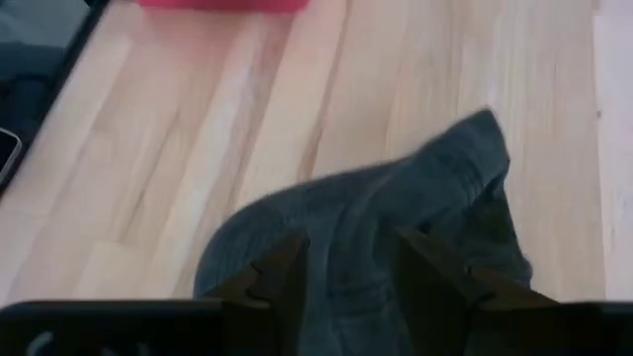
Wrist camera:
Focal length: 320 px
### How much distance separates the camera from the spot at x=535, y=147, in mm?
216

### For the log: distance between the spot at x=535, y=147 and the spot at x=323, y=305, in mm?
176

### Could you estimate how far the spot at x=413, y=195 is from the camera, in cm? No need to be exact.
21

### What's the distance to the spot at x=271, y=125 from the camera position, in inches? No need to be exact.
10

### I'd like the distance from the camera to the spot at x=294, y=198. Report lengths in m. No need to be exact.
0.22

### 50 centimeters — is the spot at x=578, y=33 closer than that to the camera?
Yes.

